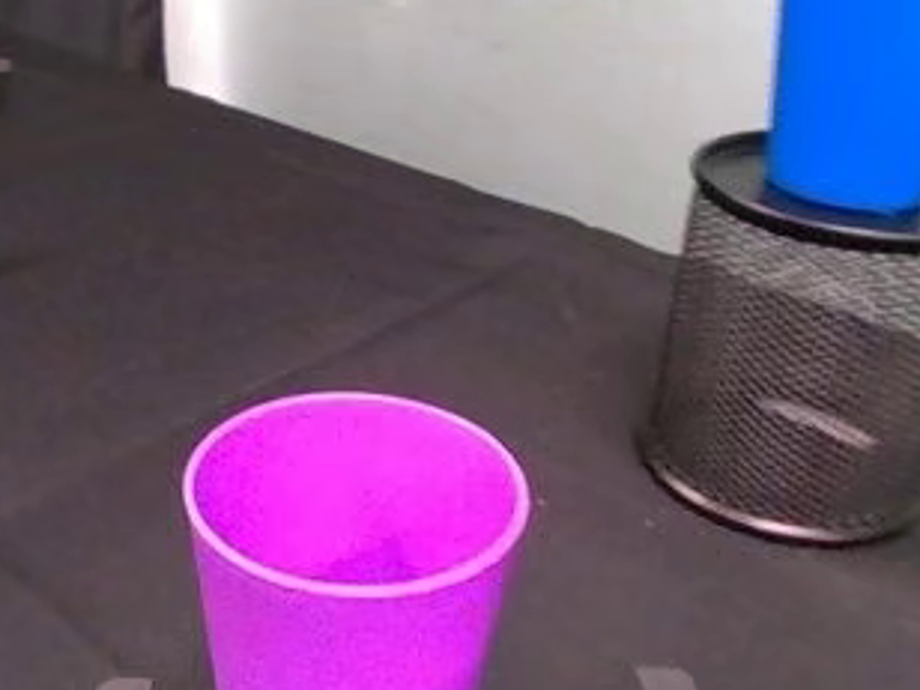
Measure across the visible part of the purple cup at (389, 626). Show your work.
Physical size ≈ 5.1 cm
Endpoints: (212, 655), (496, 610)
Apparent size = √((496 - 212)² + (655 - 610)²) = 288 px
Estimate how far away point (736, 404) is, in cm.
33.8
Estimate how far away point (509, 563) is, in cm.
20.1
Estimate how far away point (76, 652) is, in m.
0.29
